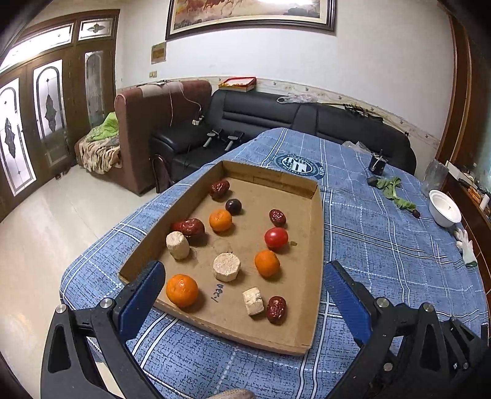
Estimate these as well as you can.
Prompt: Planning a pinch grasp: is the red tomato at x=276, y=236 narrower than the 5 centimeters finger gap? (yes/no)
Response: yes

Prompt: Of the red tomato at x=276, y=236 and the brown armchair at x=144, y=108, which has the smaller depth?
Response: the red tomato

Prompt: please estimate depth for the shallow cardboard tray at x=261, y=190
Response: 36.6 centimeters

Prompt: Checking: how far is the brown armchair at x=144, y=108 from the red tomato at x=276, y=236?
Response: 140.9 centimeters

